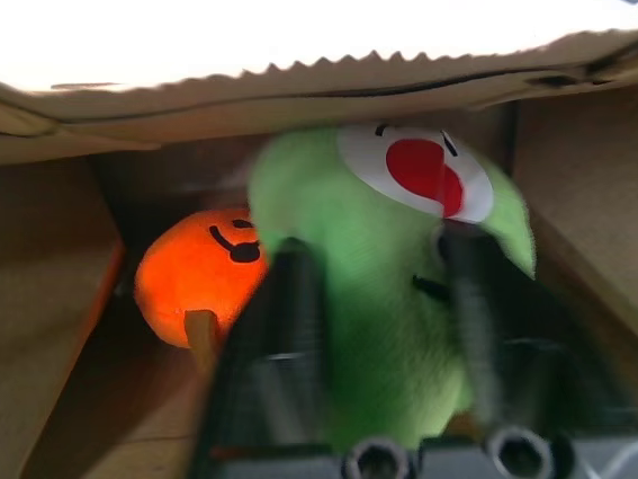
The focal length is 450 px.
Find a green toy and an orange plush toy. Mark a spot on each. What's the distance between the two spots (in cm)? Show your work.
Green toy: pixel (365, 192), depth ≈ 10.2 cm
Orange plush toy: pixel (199, 273), depth ≈ 15.8 cm
Gap across the image ≈ 6.1 cm
Depth gap = 15.8 − 10.2 = 5.6 cm
Straight-line distance = √(gap across the image² + depth gap²) = √(6.1² + 5.6²) = 8.3 cm
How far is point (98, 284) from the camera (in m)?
0.178
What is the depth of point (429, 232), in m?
0.096
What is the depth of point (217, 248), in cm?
16.5
